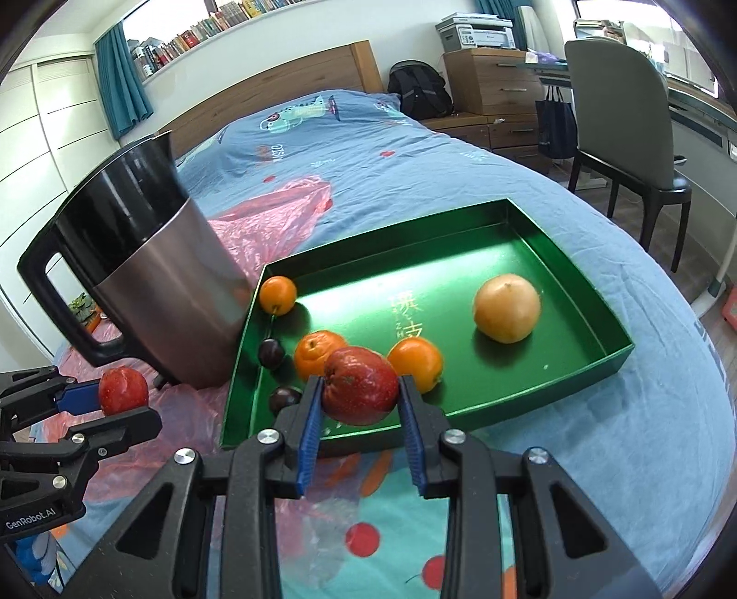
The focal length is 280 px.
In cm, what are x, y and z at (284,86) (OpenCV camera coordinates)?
(-44.5, -131.2, 124.9)

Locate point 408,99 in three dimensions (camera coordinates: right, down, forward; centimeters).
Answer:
(27.2, -116.8, 125.0)

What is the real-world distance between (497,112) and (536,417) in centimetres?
168.3

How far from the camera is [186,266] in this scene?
20.1cm

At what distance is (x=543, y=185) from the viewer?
33.9 centimetres

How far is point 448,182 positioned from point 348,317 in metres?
0.301

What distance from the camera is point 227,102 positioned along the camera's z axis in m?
1.245

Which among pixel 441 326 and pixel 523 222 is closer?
pixel 441 326

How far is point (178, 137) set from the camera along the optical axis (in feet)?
4.312

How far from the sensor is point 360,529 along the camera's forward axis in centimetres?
13.1

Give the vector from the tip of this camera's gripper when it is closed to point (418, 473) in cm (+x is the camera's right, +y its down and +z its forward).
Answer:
(1.6, 1.1, -5.9)

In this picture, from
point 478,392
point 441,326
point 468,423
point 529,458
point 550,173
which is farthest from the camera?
point 550,173

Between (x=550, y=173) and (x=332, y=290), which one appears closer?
(x=332, y=290)

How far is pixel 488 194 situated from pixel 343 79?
151.9cm

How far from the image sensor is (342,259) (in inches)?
12.67

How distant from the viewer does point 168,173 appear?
0.179 meters

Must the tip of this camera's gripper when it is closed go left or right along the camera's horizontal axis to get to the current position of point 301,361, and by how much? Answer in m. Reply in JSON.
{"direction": "left", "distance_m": 0.044}

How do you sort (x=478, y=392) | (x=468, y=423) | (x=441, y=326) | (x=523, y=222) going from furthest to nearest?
(x=523, y=222) > (x=441, y=326) > (x=478, y=392) > (x=468, y=423)

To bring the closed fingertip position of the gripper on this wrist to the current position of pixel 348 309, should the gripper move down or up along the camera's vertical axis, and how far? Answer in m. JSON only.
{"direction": "up", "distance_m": 0.037}

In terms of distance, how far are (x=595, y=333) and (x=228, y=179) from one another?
1.190 meters

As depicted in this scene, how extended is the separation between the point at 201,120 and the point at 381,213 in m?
1.725

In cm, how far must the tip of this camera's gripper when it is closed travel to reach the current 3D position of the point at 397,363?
5.6

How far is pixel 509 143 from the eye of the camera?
127.7 centimetres

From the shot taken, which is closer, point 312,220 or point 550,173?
point 312,220

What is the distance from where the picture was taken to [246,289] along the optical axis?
278 mm

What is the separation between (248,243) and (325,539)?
0.418 m

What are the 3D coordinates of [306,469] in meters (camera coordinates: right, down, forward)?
(-0.016, 0.047, 0.074)
